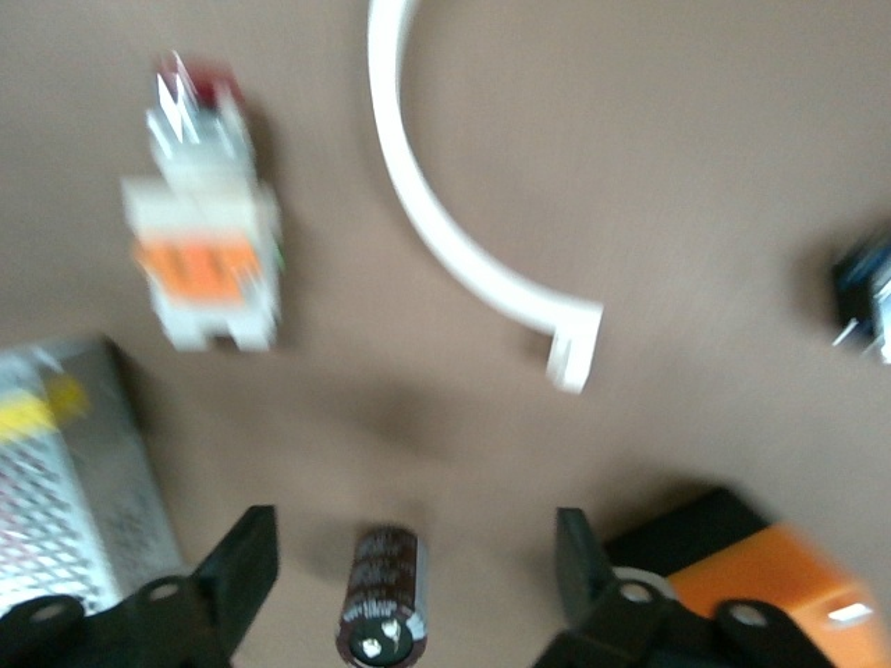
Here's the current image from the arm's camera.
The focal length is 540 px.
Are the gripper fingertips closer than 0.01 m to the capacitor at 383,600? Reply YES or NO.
NO

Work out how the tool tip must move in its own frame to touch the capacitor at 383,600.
left 0.011 m, then down 0.022 m, then forward 0.005 m

